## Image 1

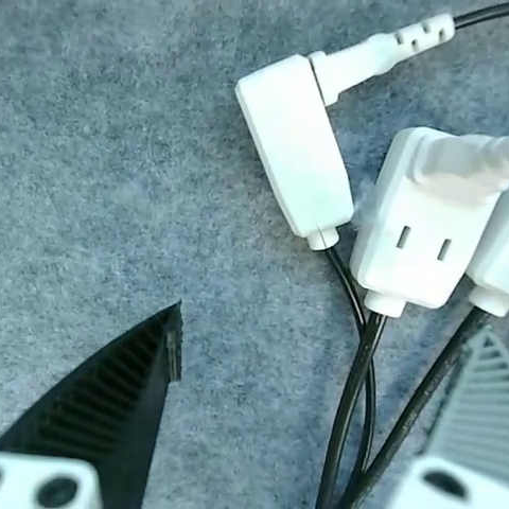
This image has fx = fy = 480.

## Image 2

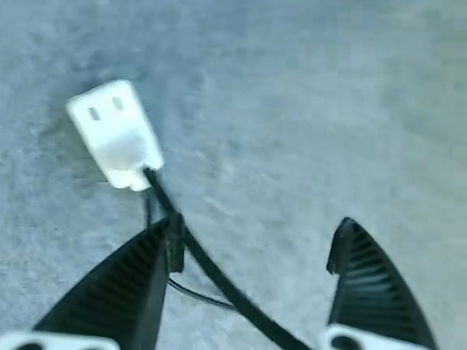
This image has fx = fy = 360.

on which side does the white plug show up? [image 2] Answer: left
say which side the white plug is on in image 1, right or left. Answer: right
